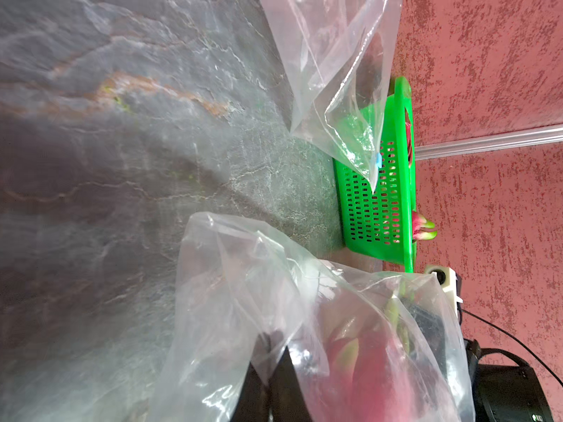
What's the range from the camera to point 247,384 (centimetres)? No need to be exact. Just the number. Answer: 7
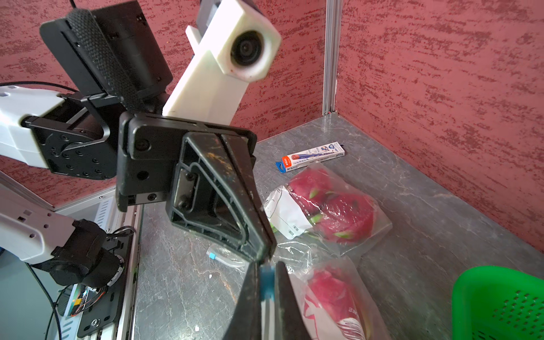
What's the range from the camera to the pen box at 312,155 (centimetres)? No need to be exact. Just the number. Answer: 57
